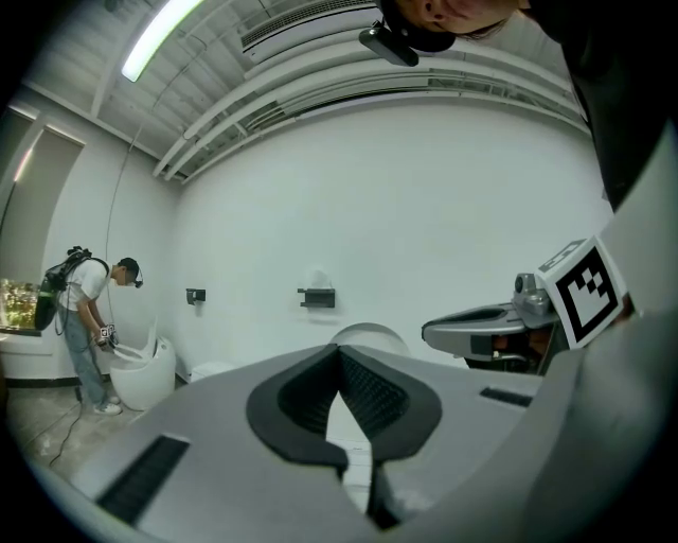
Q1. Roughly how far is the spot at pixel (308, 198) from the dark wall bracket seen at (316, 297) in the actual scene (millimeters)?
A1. Close to 619 mm.

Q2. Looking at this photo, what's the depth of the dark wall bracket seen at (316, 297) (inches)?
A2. Estimated at 32.0 in.

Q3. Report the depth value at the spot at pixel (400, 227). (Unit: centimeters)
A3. Its depth is about 78.2 cm.

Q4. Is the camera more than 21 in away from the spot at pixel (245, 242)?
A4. yes

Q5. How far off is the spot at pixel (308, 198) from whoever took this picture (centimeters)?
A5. Roughly 95.9 cm.

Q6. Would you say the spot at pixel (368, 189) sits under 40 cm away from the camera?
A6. no

